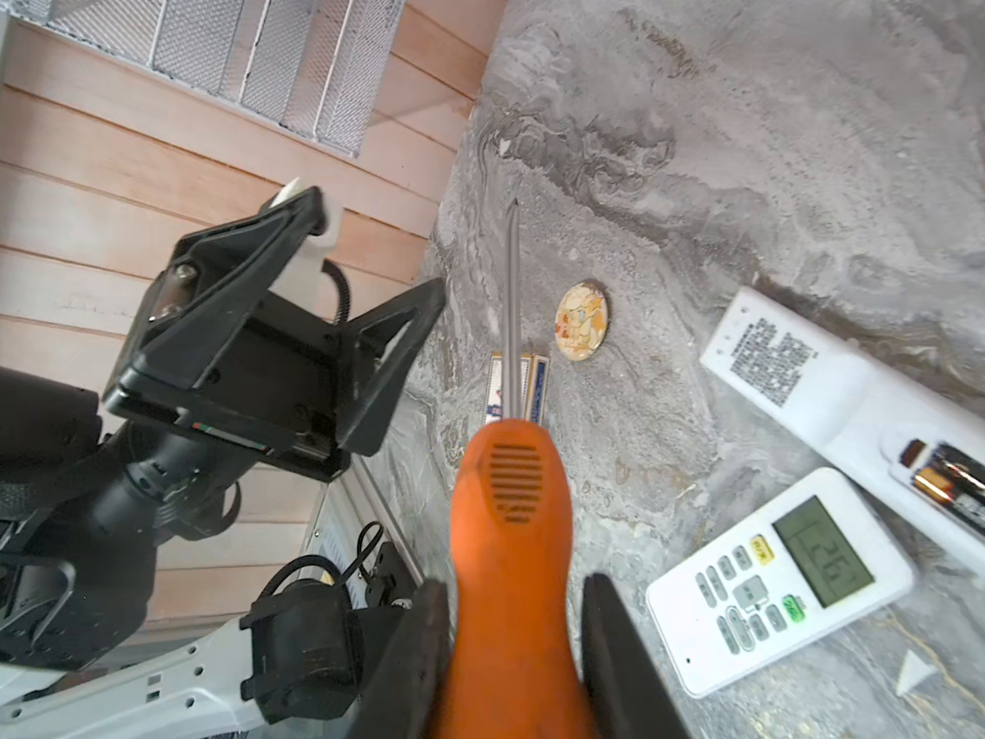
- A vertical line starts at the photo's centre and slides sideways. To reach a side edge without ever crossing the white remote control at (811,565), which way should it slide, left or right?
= left
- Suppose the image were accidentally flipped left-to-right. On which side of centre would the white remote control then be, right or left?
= left
